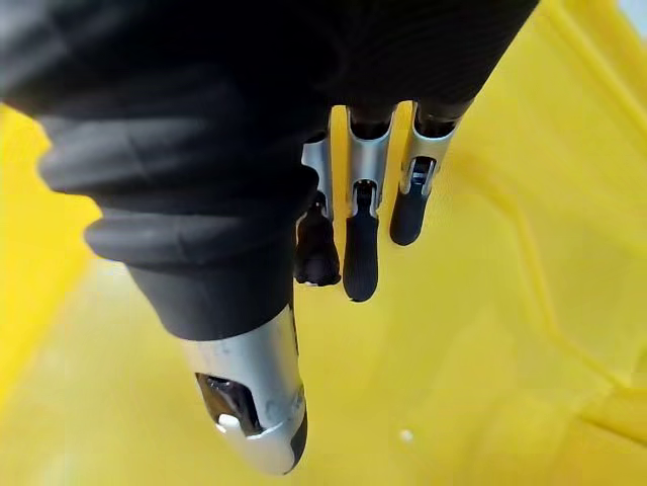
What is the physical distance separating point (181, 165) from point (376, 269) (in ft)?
0.345

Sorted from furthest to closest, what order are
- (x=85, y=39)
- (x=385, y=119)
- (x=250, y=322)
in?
(x=385, y=119) > (x=250, y=322) > (x=85, y=39)

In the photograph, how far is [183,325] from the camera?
5.5 centimetres

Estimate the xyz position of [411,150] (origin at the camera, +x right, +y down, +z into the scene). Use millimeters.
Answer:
(38, -41, 122)

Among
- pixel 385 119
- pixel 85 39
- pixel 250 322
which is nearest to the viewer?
pixel 85 39

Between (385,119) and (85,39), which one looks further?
(385,119)

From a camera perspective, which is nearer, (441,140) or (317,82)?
(317,82)

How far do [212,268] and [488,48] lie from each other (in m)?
0.069

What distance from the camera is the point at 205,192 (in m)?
0.046

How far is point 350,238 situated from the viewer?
13.4cm

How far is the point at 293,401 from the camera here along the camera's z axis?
7.1 cm

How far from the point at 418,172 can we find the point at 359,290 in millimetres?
55

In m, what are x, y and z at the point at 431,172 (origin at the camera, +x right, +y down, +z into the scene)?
(0.047, -0.033, 0.127)

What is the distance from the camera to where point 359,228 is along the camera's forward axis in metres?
0.132

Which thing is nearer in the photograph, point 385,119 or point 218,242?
point 218,242

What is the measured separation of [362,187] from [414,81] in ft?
0.199

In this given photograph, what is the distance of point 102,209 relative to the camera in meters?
0.051

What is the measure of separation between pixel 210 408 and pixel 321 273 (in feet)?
0.212

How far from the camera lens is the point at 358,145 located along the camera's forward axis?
0.380 ft

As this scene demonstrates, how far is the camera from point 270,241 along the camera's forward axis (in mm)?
53

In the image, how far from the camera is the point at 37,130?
0.346 feet

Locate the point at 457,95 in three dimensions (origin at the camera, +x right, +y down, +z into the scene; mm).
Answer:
(35, -39, 75)

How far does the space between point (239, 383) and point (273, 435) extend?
0.063 feet
